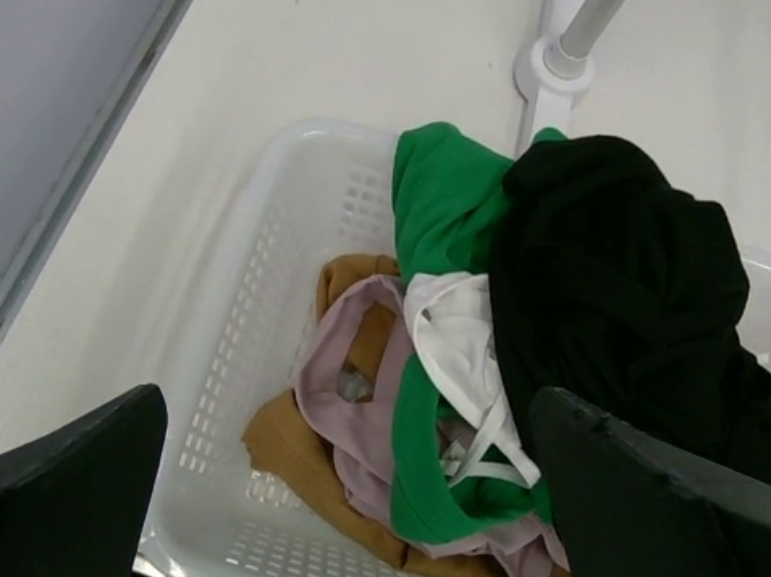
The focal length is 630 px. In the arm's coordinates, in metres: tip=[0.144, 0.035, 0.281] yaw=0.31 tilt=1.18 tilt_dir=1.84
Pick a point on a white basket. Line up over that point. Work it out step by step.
White basket: at (228, 532)
Spot straight below the gripper: (315, 473)
Gap right in the image: about -0.048 m
Gap up in the image: about -0.035 m
Image right, in the arm's axes = (cos(yaw), sin(yaw)) = (cos(0.31), sin(0.31)) = (0.952, 0.305)
Image up, in the arm's axes = (-sin(yaw), cos(yaw)) = (-0.305, 0.952)
Move = gap right * image right + gap up * image up = -0.048 * (0.952, 0.305) + (-0.035) * (-0.305, 0.952) = (-0.035, -0.048) m
New position = tip + move = (0.144, 0.035) + (-0.035, -0.048) = (0.109, -0.013) m
Distance to move = sqrt((-0.035)^2 + (-0.048)^2) = 0.059 m
Lined up before the move (within 0.02 m)? 0.059 >= 0.02, so no
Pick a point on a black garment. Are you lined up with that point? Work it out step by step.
Black garment: at (621, 282)
Spot straight below the gripper: (315, 473)
Gap right in the image: about 0.133 m
Gap up in the image: about 0.078 m
Image right, in the arm's axes = (cos(yaw), sin(yaw)) = (cos(0.31), sin(0.31)) = (0.952, 0.305)
Image up, in the arm's axes = (-sin(yaw), cos(yaw)) = (-0.305, 0.952)
Move = gap right * image right + gap up * image up = 0.133 * (0.952, 0.305) + 0.078 * (-0.305, 0.952) = (0.103, 0.115) m
New position = tip + move = (0.144, 0.035) + (0.103, 0.115) = (0.247, 0.150) m
Distance to move = sqrt(0.103^2 + 0.115^2) = 0.154 m
Lined up (within 0.02 m)? 0.154 >= 0.02, so no
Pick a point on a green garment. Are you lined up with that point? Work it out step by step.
Green garment: at (448, 193)
Spot straight below the gripper: (315, 473)
Gap right in the image: about 0.066 m
Gap up in the image: about 0.148 m
Image right, in the arm's axes = (cos(yaw), sin(yaw)) = (cos(0.31), sin(0.31)) = (0.952, 0.305)
Image up, in the arm's axes = (-sin(yaw), cos(yaw)) = (-0.305, 0.952)
Move = gap right * image right + gap up * image up = 0.066 * (0.952, 0.305) + 0.148 * (-0.305, 0.952) = (0.018, 0.161) m
New position = tip + move = (0.144, 0.035) + (0.018, 0.161) = (0.162, 0.196) m
Distance to move = sqrt(0.018^2 + 0.161^2) = 0.162 m
Lined up (within 0.02 m)? 0.162 >= 0.02, so no
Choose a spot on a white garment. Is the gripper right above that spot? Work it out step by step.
White garment: at (448, 320)
Spot straight below the gripper: (315, 473)
Gap right in the image: about 0.063 m
Gap up in the image: about 0.071 m
Image right, in the arm's axes = (cos(yaw), sin(yaw)) = (cos(0.31), sin(0.31)) = (0.952, 0.305)
Image up, in the arm's axes = (-sin(yaw), cos(yaw)) = (-0.305, 0.952)
Move = gap right * image right + gap up * image up = 0.063 * (0.952, 0.305) + 0.071 * (-0.305, 0.952) = (0.038, 0.087) m
New position = tip + move = (0.144, 0.035) + (0.038, 0.087) = (0.182, 0.122) m
Distance to move = sqrt(0.038^2 + 0.087^2) = 0.095 m
Lined up (within 0.02 m)? 0.095 >= 0.02, so no
